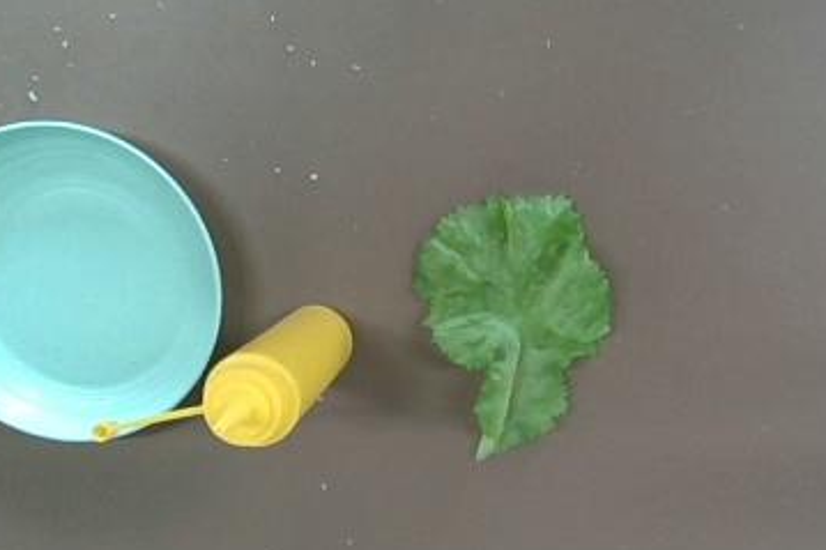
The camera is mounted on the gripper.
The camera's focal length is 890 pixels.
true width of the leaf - 0.109 m
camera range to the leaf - 0.546 m
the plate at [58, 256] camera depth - 0.555 m
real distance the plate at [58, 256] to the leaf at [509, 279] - 0.283 m
